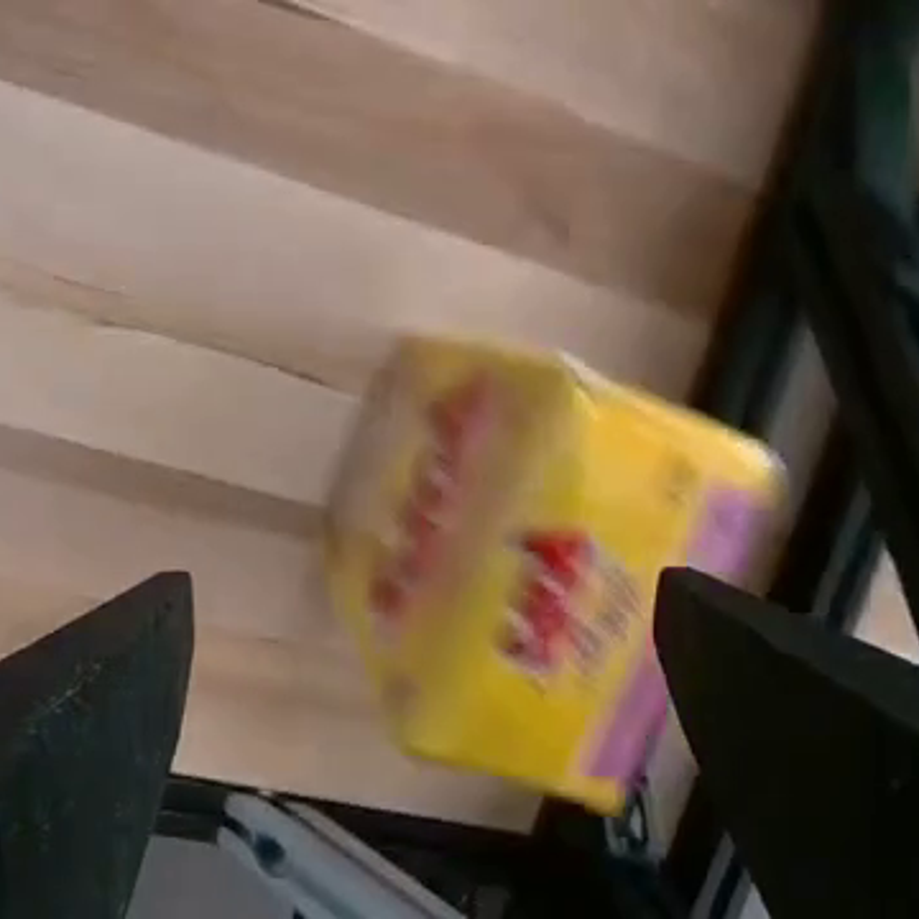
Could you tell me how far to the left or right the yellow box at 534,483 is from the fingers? From here, 1.8 cm right.
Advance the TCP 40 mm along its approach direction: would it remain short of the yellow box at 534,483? No
